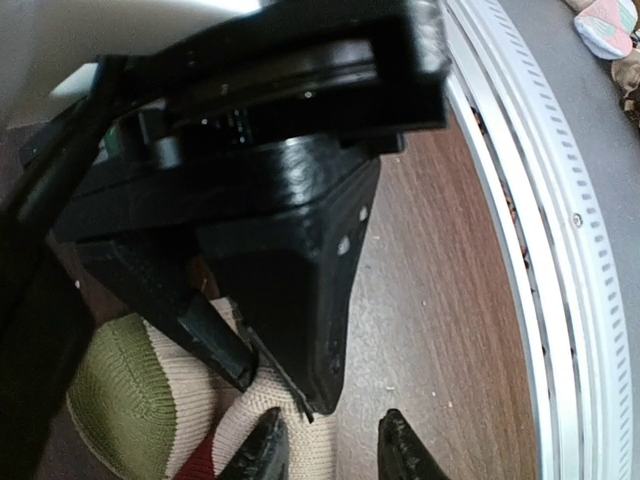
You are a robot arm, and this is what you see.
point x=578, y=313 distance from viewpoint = 176 mm.
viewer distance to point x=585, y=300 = 180 mm.
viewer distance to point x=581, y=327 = 175 mm.
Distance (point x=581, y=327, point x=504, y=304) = 79 mm.
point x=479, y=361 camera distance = 148 mm.
